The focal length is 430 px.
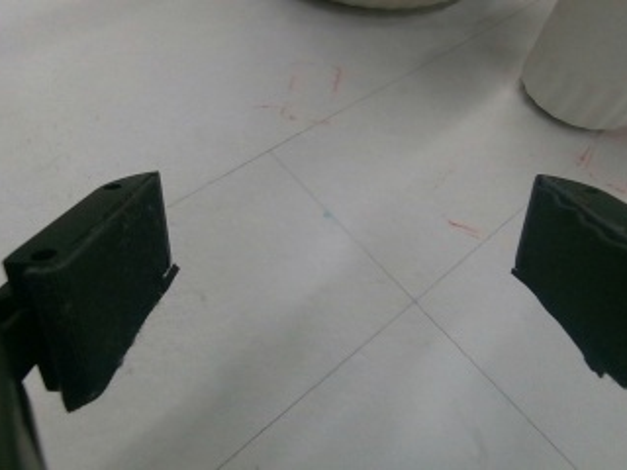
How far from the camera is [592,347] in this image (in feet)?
0.246

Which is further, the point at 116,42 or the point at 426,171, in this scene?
the point at 116,42

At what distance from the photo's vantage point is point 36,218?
169 millimetres

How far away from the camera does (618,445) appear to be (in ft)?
0.453

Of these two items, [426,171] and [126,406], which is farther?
[426,171]

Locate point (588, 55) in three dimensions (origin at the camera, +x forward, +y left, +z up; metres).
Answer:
(0.180, -0.118, 0.077)

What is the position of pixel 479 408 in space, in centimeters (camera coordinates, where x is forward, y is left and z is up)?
(14.2, -5.6, -5.8)

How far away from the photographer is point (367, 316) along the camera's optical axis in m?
0.157

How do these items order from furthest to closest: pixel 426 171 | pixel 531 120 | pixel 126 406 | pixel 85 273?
pixel 531 120, pixel 426 171, pixel 126 406, pixel 85 273

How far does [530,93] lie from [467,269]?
109 millimetres

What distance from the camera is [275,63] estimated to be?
0.225m

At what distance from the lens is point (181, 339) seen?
0.148 m

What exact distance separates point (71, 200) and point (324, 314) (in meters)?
0.113

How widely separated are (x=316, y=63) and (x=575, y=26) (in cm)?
12.0

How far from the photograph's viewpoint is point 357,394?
142 millimetres

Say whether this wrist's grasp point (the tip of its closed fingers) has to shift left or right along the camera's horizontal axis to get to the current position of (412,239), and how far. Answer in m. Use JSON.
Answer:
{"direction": "right", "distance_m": 0.035}

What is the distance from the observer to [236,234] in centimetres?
17.1

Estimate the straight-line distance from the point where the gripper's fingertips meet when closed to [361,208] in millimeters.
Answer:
76

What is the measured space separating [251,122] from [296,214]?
56mm

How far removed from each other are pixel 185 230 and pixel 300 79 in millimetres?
103

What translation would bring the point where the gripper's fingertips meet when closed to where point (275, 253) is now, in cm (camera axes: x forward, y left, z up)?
(6.0, 2.0, -1.2)

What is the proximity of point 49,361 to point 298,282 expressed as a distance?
10.1 cm

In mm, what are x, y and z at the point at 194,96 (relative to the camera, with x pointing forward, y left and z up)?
(210, 58, 68)

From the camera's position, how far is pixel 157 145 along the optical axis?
0.192 meters

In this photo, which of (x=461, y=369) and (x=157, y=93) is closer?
(x=461, y=369)

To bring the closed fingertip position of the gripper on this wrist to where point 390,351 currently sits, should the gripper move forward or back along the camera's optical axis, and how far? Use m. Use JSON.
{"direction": "forward", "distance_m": 0.043}

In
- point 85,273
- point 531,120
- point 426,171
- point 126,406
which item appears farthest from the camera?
point 531,120
